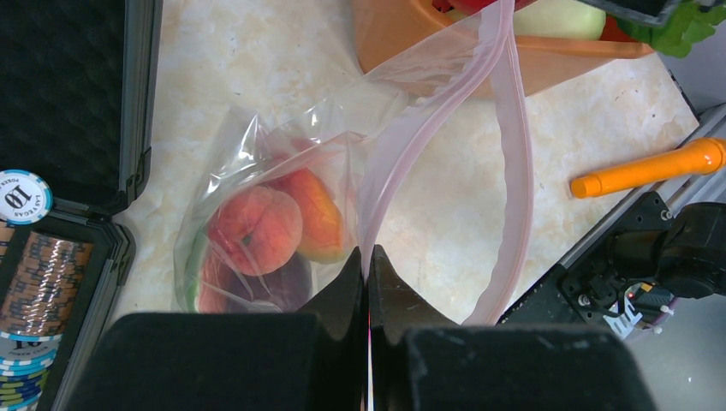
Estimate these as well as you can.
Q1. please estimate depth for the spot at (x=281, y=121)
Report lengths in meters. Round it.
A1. 0.38 m or so.

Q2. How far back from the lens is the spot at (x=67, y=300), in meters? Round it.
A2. 0.27 m or so.

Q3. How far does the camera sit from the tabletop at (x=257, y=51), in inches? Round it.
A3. Maybe 15 in.

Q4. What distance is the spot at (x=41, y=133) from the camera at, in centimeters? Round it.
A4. I'd say 26 cm.

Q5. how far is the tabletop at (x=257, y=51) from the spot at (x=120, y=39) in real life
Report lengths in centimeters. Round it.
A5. I'd say 16 cm.

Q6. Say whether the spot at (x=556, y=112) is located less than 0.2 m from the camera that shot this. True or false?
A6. false

